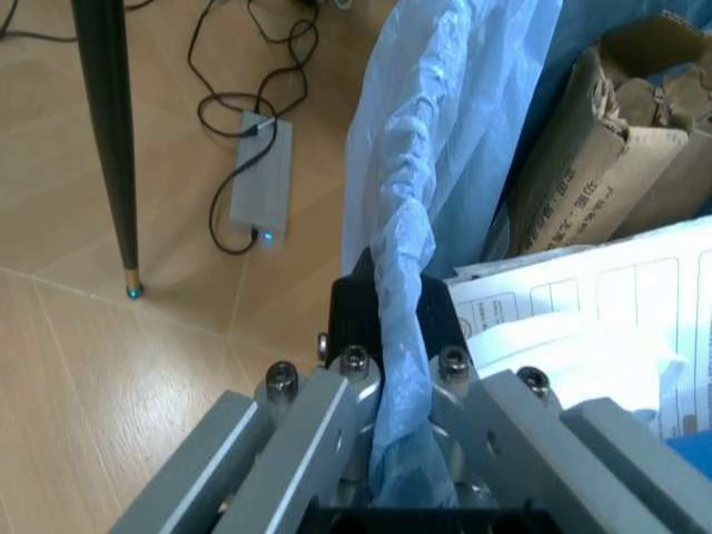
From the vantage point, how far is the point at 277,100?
1022 mm

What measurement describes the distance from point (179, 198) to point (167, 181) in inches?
1.70

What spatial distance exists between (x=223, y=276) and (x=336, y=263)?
27.5 centimetres

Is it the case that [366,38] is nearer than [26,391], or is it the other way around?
[26,391]

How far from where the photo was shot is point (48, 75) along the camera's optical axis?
2.742ft

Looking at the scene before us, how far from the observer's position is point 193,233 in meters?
0.835

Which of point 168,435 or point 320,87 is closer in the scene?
point 168,435

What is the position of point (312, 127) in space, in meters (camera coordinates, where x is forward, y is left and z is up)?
(1.035, 0.119, 0.315)

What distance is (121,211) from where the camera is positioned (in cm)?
55.3

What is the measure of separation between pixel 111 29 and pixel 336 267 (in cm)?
61.6

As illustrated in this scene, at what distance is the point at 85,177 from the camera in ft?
2.602

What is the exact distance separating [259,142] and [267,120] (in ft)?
0.187

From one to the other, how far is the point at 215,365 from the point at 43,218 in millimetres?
422

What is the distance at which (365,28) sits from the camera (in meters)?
1.232

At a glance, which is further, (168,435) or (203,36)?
(203,36)

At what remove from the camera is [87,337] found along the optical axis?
70.6 centimetres

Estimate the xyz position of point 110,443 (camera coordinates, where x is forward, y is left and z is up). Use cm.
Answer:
(67.0, 45.5, -23.8)

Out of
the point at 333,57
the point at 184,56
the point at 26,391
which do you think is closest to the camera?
the point at 26,391

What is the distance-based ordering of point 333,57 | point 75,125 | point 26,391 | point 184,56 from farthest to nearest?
point 333,57
point 184,56
point 75,125
point 26,391

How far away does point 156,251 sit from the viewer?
796 mm

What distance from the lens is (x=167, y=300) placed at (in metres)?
0.775

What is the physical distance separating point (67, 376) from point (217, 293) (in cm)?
29.4

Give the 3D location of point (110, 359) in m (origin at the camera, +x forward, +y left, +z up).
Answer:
(0.709, 0.481, -0.128)
